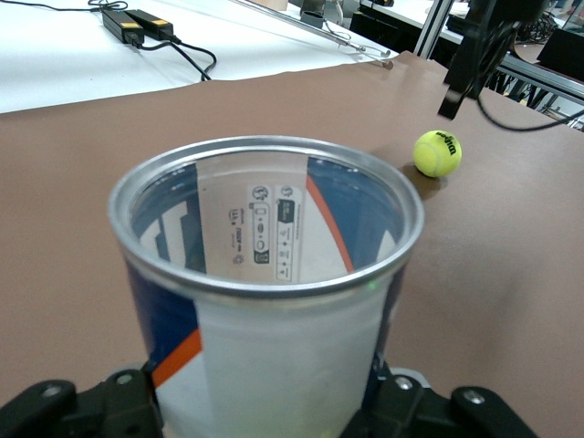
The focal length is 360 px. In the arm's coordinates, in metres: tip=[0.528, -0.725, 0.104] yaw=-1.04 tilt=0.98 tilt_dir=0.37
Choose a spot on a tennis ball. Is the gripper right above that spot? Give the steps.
Tennis ball: pixel (436, 150)
Going straight down, the gripper lands at: (246, 436)
Gap right in the picture ≈ 0.227 m
Gap up in the picture ≈ 0.356 m
Picture right, in the arm's axes = (cos(yaw), sin(yaw)) = (cos(-1.04), sin(-1.04)) = (0.506, -0.862)
Picture up, in the arm's axes = (-sin(yaw), cos(yaw)) = (0.862, 0.506)
Move = gap right * picture right + gap up * picture up = 0.227 * (0.506, -0.862) + 0.356 * (0.862, 0.506) = (0.422, -0.016) m
Target = tip + move = (0.528, -0.725) + (0.422, -0.016) = (0.950, -0.741) m
Length of the move = sqrt(0.422^2 + (-0.016)^2) = 0.422 m
Lined up (within 0.02 m)? 0.422 >= 0.02, so no
